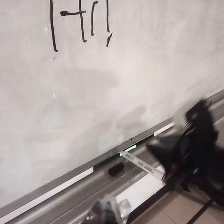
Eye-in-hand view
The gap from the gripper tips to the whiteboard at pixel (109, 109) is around 0.318 m.
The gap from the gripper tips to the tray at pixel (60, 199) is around 0.349 m.
